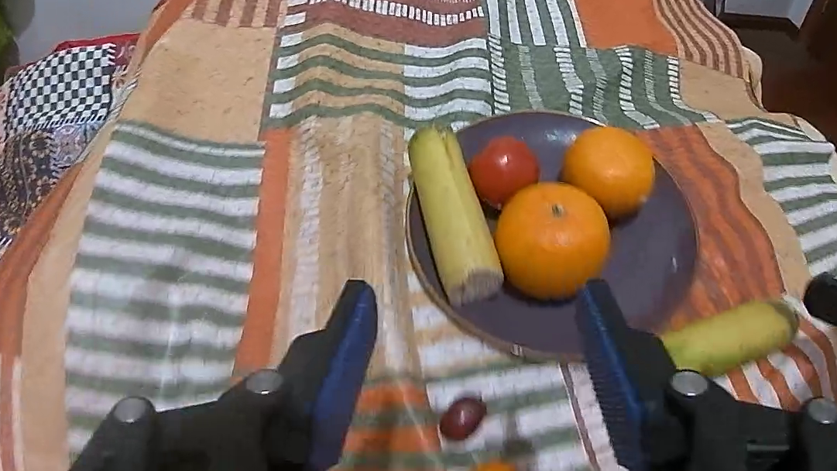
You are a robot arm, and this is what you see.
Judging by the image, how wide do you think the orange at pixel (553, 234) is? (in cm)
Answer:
Looks like 6.3 cm.
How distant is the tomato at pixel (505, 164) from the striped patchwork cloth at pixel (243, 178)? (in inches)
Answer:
Approximately 7.2 in.
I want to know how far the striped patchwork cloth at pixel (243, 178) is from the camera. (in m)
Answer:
Its depth is about 0.307 m.
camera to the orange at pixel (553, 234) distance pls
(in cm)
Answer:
I'd estimate 24.9 cm.
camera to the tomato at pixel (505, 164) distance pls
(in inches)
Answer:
Depth: 11.6 in.
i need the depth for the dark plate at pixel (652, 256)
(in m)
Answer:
It's about 0.298 m away.
